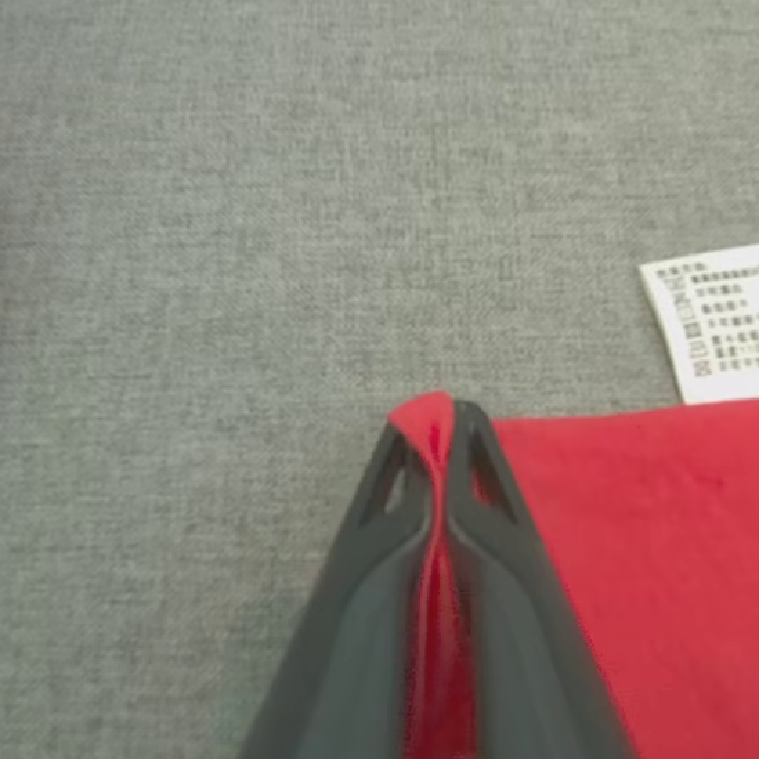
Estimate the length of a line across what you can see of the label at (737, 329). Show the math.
True span ≈ 2.7 cm
Opposite edges: (713, 250), (758, 395)
Span in pixels = √((758 − 713)² + (395 − 250)²) = 152 px
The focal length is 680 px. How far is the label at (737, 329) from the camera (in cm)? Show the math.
Depth = focal length × true span / span in pixels = 680 × 2.7 / 152 = 12.1 cm
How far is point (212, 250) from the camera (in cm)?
12.0
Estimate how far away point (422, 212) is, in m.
0.123
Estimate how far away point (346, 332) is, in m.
0.114
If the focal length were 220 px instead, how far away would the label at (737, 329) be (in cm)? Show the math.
Depth = focal length × true span / span in pixels = 220 × 2.7 / 152 = 3.9 cm
